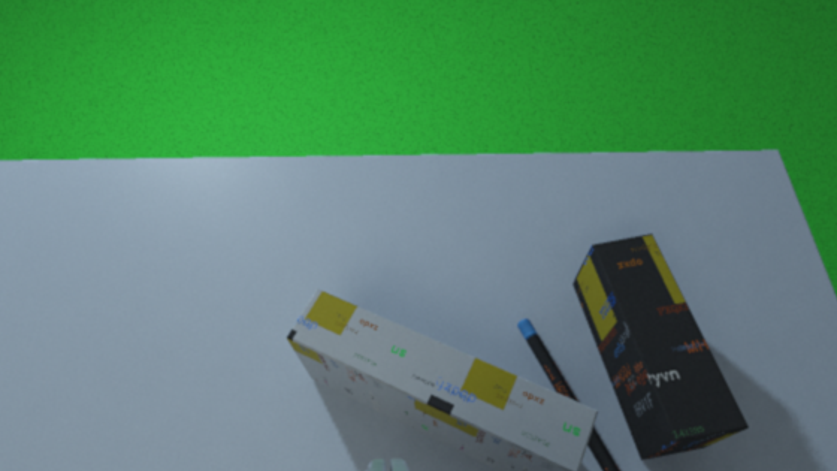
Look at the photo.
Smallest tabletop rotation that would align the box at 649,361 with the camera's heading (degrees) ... 10
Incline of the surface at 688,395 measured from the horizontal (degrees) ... 0
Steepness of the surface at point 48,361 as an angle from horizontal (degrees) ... 0
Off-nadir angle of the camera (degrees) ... 34
